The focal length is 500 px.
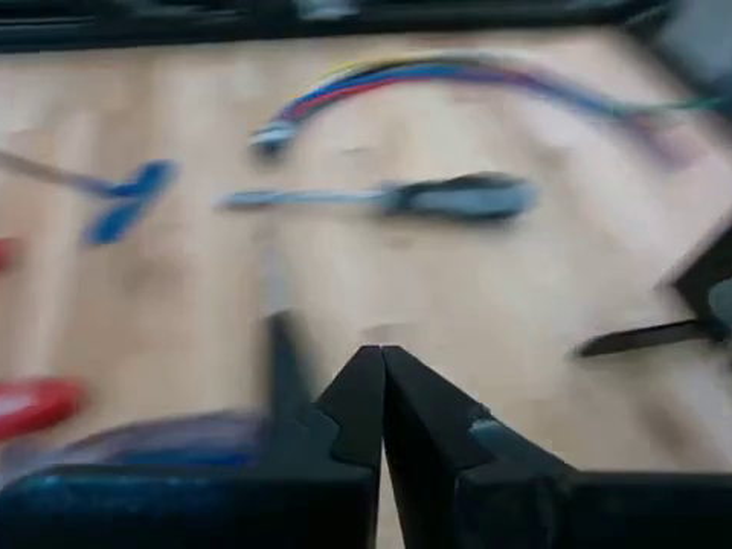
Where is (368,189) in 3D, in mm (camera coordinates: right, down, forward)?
(1, -59, 343)

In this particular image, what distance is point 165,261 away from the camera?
0.286 metres

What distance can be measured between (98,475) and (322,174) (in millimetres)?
327

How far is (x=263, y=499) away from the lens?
0.110 ft

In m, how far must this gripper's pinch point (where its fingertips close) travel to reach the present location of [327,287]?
0.180

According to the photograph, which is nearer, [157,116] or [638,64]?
[157,116]

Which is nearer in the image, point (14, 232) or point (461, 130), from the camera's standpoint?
point (14, 232)

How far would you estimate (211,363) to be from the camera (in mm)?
250

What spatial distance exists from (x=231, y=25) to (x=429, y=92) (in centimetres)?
19.3

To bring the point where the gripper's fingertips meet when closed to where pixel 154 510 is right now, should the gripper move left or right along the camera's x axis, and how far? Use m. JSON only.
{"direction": "left", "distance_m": 0.018}

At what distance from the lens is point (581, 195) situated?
363 mm

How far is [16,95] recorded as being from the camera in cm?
37.0

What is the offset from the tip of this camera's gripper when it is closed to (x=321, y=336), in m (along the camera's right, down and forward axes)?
(-0.028, 0.015, 0.158)

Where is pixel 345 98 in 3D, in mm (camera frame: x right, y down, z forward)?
(-18, -147, 410)

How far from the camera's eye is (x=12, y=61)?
1.309ft

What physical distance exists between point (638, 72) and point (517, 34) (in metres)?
0.119

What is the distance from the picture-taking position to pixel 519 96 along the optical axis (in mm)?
436

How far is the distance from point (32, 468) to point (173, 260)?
130 millimetres

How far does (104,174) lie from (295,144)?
0.445 ft

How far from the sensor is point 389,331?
0.898ft

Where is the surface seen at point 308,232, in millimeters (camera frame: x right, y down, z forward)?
(-37, -27, 313)

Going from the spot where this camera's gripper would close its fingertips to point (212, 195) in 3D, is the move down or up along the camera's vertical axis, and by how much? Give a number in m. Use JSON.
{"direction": "up", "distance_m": 0.072}

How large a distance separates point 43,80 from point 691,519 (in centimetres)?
48.8

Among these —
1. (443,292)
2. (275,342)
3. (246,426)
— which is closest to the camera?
(246,426)

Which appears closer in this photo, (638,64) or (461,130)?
(461,130)

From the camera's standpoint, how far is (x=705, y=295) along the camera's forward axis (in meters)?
0.248

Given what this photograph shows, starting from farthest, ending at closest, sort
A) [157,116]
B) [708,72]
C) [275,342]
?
[708,72], [157,116], [275,342]
